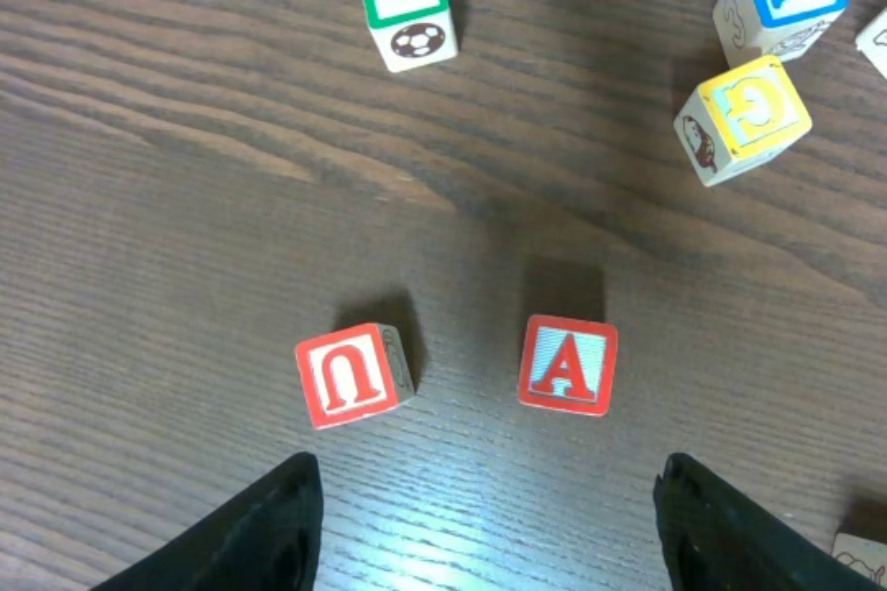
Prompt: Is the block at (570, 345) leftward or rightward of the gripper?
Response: right

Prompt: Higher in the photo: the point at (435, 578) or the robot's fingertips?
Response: the robot's fingertips

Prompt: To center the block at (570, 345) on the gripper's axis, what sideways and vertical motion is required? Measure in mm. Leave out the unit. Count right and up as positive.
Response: (29, -20)

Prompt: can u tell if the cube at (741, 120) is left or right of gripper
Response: right

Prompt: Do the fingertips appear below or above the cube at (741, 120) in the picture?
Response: below

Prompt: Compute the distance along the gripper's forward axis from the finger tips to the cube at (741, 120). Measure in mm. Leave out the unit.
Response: 117

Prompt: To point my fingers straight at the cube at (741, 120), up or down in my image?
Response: up

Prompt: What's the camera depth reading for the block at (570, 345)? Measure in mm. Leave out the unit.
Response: 176

